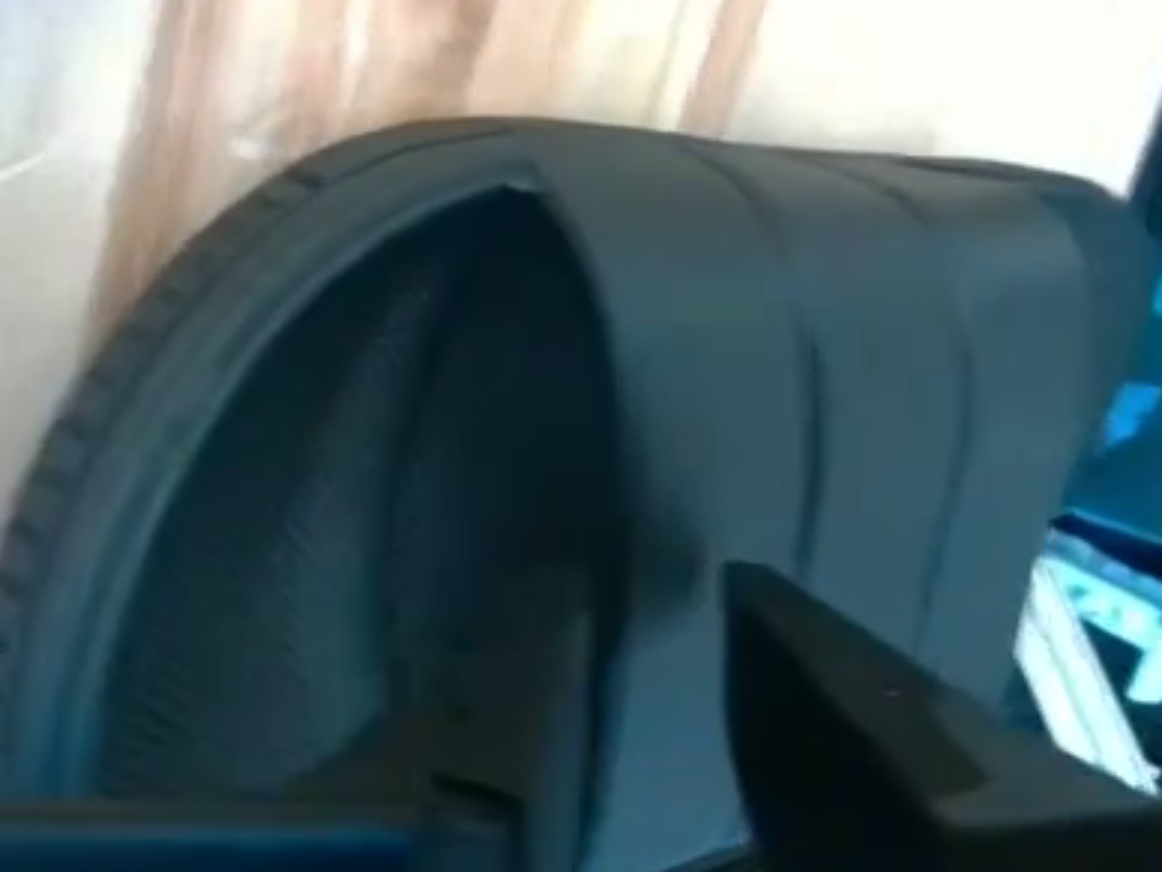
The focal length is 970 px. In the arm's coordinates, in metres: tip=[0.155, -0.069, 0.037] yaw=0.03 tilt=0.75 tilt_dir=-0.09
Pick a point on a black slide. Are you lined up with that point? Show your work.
Black slide: pixel (543, 367)
Going straight down, the gripper lands at: (667, 609)
Error right in the image ≈ 0.000 m
Error up in the image ≈ 0.024 m
Image right, in the arm's axes = (cos(yaw), sin(yaw)) = (cos(0.03), sin(0.03)) = (1.000, 0.030)
Image up, in the arm's axes = (-sin(yaw), cos(yaw)) = (-0.030, 1.000)
Move = error right · image right + error up · image up = 0.000 · (1.000, 0.030) + 0.024 · (-0.030, 1.000) = (-0.001, 0.024) m
Goal = tip + move = (0.155, -0.069) + (-0.001, 0.024) = (0.154, -0.045) m
Distance to move = √((-0.001)² + 0.024²) = 0.024 m
Lined up (within 0.02 m)? 0.024 ≥ 0.02, so no
